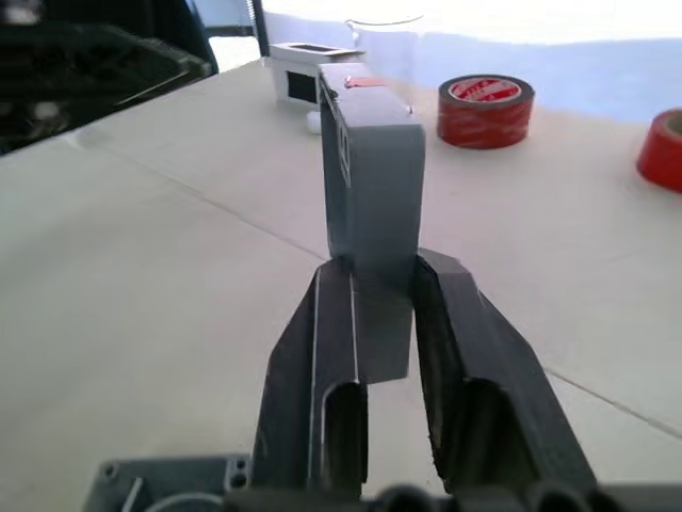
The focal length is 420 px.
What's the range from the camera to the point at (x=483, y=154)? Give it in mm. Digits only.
477
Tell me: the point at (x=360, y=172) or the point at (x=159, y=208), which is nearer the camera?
point at (x=360, y=172)
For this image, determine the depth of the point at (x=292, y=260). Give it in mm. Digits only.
365
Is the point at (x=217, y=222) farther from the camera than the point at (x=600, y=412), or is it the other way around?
point at (x=217, y=222)
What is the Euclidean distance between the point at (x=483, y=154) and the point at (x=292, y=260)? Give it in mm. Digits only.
263
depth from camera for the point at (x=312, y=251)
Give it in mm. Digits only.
371
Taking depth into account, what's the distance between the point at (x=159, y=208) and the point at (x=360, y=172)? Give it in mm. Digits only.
427
